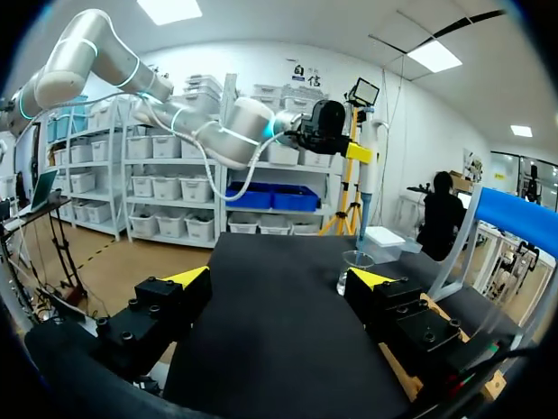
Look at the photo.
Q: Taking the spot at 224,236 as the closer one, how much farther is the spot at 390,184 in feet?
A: 5.9
